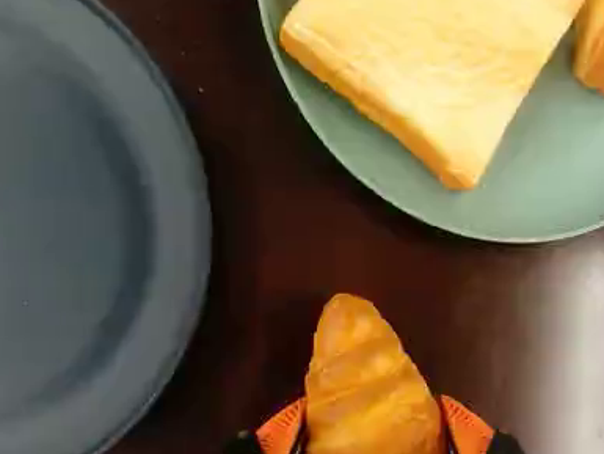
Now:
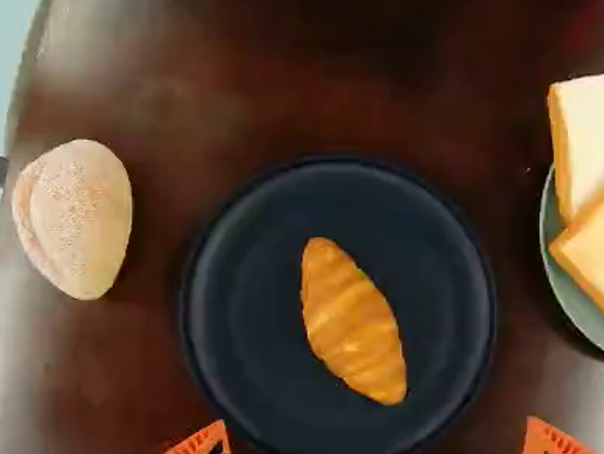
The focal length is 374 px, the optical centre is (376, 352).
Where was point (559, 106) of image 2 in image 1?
out of view
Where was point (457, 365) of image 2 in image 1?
[159, 287]
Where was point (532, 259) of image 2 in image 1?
[279, 84]
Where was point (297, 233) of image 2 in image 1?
out of view
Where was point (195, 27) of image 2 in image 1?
out of view
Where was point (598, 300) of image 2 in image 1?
[397, 132]
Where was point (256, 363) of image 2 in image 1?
out of view
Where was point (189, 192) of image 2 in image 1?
out of view
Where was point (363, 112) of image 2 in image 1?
out of view
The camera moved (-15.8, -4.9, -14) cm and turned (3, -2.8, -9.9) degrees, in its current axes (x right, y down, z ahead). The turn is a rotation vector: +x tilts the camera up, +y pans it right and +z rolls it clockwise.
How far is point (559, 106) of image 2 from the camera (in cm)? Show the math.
Match in image 1: out of view, so can't triangulate
Depth ≈ 29.4 cm
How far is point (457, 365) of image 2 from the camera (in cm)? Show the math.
Match in image 1: (159, 287)
Lens distortion: small
With the camera's turn undone = (159, 287) rotated by (-3, 2.8, 9.9) degrees = (197, 275)
Shift in x = 197 - 457 = -260 px
Pixels from centre = 197 - 376 = -179 px
Depth = (focal length * move right - pixels from centre * move ahead) / shift = (374 * (-15.8) - (-179) * (-14)) / (-260) = (-5909.2 - 2506) / (-260) = -8415.2 / (-260) = 32.4 cm
